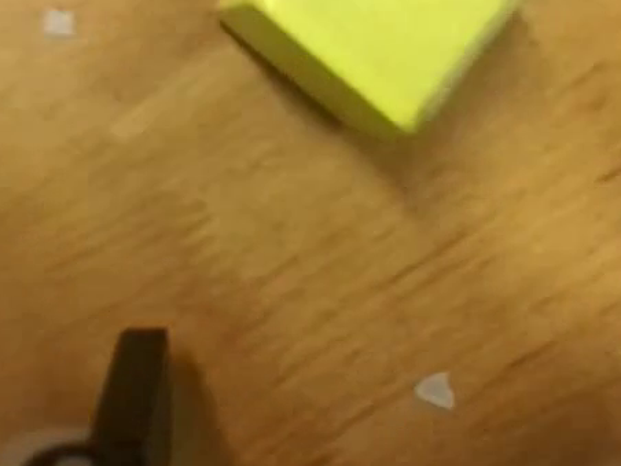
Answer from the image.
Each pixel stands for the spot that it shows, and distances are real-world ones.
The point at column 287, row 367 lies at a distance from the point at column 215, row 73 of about 4.8 centimeters.
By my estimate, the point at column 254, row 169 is 15.9 centimeters from the camera.
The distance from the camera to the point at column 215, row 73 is 15.7 centimeters.
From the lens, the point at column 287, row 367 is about 16.0 centimeters away.
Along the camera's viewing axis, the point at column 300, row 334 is 16.0 centimeters out.
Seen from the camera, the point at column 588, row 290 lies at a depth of 16.6 centimeters.
